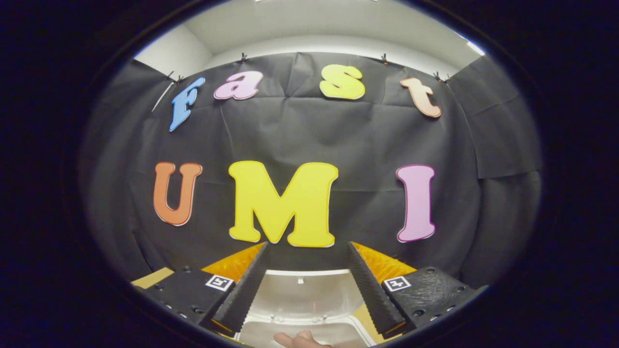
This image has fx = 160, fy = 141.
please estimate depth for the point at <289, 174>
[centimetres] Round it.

46 cm.

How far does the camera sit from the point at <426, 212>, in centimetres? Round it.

41 cm.

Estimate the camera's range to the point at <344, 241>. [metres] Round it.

0.43 m.

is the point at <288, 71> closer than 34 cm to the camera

Nope.

